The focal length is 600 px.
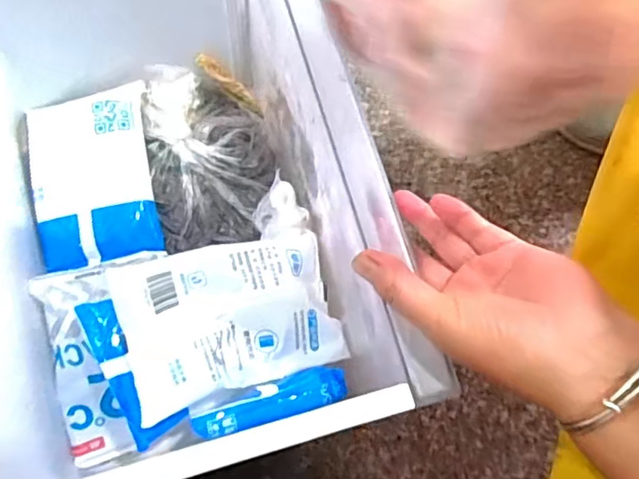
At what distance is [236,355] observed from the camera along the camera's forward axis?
0.390m

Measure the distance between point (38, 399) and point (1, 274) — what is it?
0.096 meters

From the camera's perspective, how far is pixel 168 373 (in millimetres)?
372

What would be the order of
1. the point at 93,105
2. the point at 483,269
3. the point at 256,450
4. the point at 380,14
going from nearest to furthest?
the point at 380,14, the point at 256,450, the point at 483,269, the point at 93,105

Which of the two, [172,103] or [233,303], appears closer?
[233,303]

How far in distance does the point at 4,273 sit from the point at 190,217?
14.6cm

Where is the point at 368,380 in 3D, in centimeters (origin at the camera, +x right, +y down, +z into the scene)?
(3.3, 9.6, 41.0)

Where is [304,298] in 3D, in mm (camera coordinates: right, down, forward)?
(-10, 39, 400)

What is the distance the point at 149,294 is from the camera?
38.0 centimetres

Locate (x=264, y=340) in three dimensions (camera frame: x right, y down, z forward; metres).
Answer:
(-0.036, 0.067, 0.398)

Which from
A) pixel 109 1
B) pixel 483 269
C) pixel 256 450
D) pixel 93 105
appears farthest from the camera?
pixel 93 105

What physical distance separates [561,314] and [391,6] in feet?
0.497

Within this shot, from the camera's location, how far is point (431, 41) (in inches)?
8.72

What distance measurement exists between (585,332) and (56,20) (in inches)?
15.63

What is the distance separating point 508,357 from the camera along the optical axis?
0.264 m

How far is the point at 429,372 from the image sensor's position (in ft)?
0.972

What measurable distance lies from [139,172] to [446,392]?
0.302m

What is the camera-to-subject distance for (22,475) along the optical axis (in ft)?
1.090

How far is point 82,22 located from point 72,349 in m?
0.234

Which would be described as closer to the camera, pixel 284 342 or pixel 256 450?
pixel 256 450

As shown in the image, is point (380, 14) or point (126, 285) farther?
point (126, 285)

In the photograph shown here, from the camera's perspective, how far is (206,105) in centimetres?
52.9

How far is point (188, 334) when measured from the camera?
0.374 m
